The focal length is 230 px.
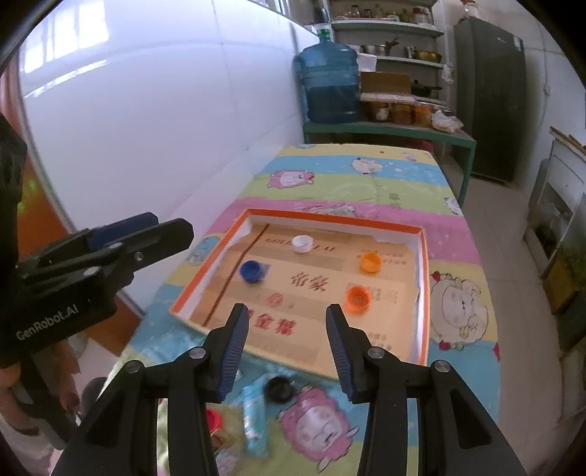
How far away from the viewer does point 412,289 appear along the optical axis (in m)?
0.255

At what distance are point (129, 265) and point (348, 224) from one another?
30.8 cm

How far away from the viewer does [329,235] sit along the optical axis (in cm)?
35.8

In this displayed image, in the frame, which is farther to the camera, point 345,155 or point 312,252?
point 345,155

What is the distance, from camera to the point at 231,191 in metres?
0.505

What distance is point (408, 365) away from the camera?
0.070 meters

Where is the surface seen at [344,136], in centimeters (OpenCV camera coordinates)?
(27.8, -57.1, 100.8)

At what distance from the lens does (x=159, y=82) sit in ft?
0.825

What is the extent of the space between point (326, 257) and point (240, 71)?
0.520 metres

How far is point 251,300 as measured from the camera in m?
0.288

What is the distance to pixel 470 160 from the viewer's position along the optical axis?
710mm

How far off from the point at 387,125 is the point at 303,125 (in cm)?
37.9

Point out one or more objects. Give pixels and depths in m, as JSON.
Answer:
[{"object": "striped cartoon-print cloth", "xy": [366, 183], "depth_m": 0.468}, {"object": "light blue tube-like packet", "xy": [254, 421], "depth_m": 0.172}, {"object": "shallow orange-rimmed cardboard tray", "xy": [425, 278], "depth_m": 0.241}, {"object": "red cap", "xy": [212, 417], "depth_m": 0.179}, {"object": "black bottle cap", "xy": [278, 388], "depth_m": 0.197}]

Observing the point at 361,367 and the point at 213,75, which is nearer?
the point at 361,367

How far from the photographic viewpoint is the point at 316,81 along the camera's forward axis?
787mm

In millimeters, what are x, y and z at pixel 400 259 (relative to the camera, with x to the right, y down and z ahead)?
(159, 13, 294)

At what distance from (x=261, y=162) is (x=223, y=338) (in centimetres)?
61.1

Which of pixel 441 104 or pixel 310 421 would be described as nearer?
pixel 310 421
